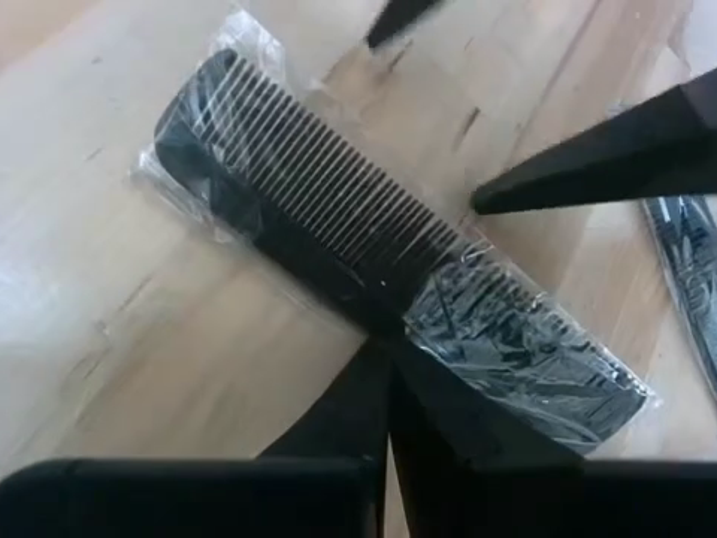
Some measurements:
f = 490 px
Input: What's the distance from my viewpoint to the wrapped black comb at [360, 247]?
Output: Around 10.0 cm.
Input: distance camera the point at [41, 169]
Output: Around 8.1 cm.
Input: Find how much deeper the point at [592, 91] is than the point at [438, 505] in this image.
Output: Around 8.4 cm.
